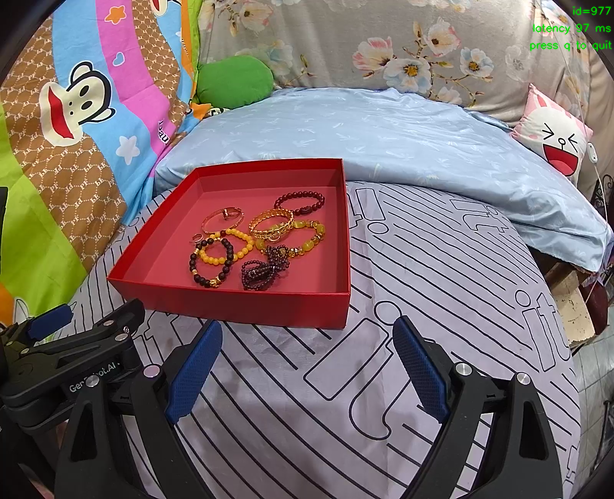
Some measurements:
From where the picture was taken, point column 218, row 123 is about 24.1 in away.
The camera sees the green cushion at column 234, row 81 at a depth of 29.1 in.
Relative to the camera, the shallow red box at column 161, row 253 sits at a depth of 10.9 in.
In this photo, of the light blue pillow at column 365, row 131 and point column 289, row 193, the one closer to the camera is point column 289, row 193.
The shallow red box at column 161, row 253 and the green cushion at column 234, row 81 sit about 33.8 in from each other.
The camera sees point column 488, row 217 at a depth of 11.7 in.
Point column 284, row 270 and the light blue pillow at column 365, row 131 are 15.8 in apart.
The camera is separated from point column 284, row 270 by 9.3 in.
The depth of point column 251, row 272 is 9.2 in.
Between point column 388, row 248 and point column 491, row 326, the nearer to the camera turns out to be point column 491, row 326.
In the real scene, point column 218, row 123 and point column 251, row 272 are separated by 24.2 in, point to point.
